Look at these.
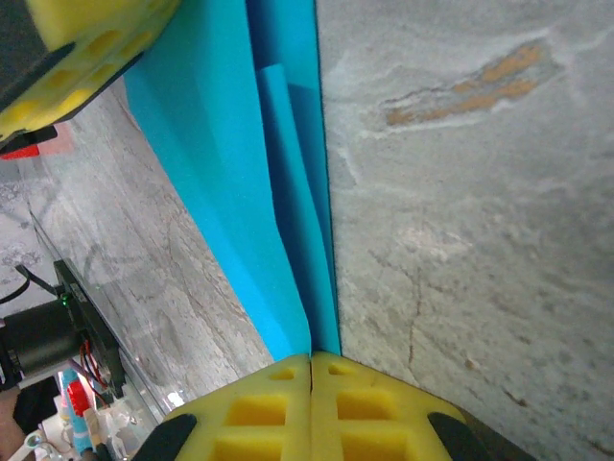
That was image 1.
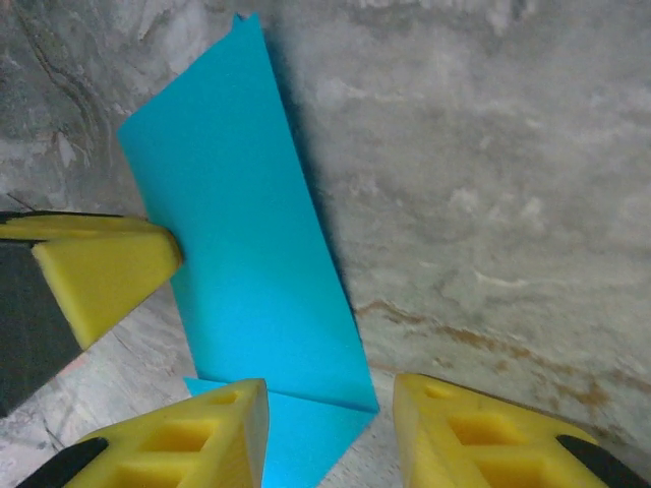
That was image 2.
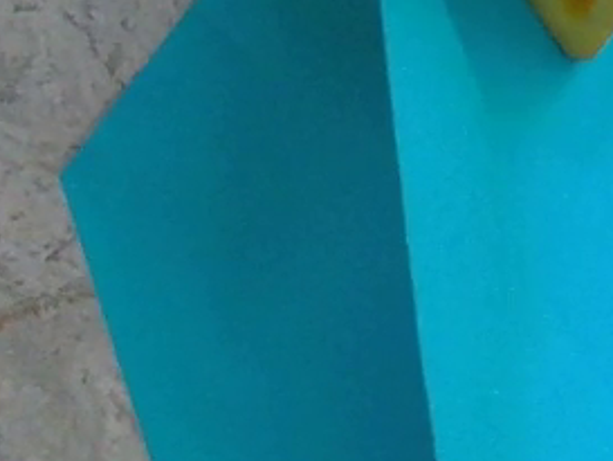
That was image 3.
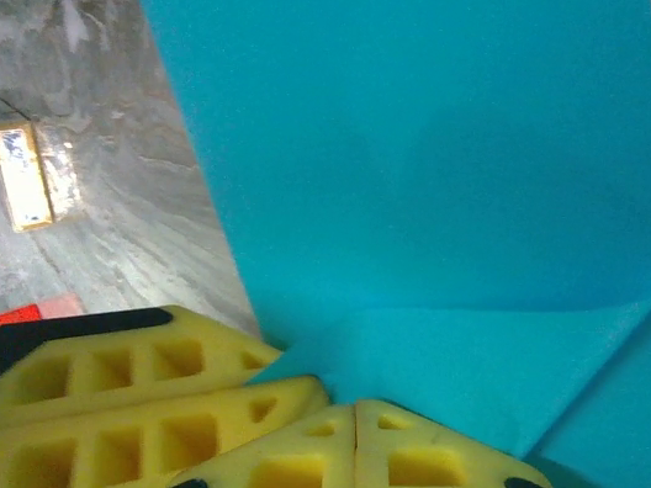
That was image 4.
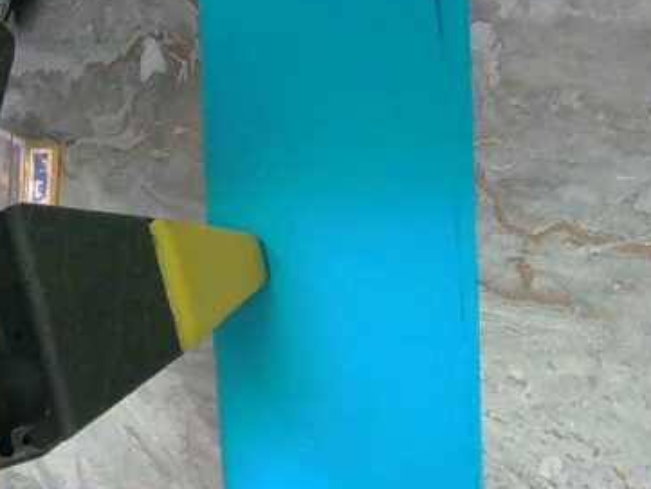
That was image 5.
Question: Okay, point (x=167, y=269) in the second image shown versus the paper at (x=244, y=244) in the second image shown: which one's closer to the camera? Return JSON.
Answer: {"value": "paper at (x=244, y=244) in the second image shown"}

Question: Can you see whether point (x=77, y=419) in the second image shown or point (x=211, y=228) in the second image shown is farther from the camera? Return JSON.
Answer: {"value": "point (x=77, y=419) in the second image shown"}

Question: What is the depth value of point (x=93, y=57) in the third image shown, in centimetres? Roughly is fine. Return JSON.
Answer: {"value_cm": 14}

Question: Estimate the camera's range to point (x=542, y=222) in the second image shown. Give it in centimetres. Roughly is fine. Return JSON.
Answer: {"value_cm": 6}

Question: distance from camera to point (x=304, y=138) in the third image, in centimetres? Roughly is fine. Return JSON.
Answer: {"value_cm": 14}

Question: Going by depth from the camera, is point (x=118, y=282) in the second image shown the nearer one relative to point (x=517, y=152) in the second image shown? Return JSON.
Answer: {"value": false}

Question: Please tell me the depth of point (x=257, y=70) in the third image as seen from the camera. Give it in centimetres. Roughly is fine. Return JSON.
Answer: {"value_cm": 14}

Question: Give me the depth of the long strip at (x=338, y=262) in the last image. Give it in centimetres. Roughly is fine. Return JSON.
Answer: {"value_cm": 20}

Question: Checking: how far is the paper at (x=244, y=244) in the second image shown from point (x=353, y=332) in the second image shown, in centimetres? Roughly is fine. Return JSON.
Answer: {"value_cm": 4}

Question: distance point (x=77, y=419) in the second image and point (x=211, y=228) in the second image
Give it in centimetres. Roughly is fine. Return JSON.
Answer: {"value_cm": 42}

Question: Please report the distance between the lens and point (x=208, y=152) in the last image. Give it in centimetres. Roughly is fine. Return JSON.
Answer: {"value_cm": 24}

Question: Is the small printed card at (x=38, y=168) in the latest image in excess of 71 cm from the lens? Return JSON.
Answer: {"value": false}

